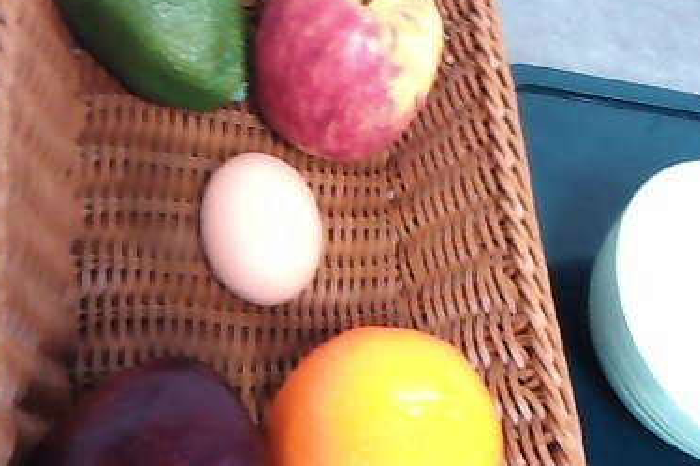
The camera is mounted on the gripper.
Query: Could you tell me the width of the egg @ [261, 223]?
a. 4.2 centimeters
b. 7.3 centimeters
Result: a. 4.2 centimeters
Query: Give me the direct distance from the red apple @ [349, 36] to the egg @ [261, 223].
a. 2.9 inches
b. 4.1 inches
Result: a. 2.9 inches
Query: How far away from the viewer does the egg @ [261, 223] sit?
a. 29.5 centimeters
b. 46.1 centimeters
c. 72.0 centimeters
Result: a. 29.5 centimeters
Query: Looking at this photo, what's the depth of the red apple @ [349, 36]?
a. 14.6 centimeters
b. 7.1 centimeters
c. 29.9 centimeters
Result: c. 29.9 centimeters
